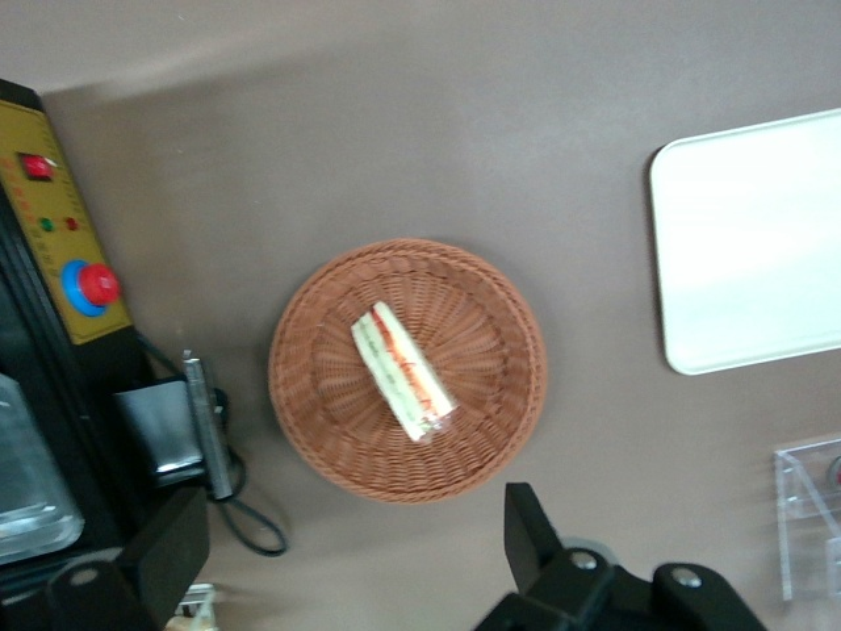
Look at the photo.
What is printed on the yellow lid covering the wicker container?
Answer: The wicker container has no lid; it's open.
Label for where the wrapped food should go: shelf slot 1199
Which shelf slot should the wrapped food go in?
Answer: Shelf slot 1199
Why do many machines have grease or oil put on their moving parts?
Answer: It reduces friction and wear so the parts move smoothly and last longer.
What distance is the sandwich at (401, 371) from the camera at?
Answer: about 49.6 centimeters
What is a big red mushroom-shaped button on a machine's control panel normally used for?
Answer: Stopping the machine in an emergency
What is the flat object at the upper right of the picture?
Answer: It is a pale, whitish tray with rounded corners.
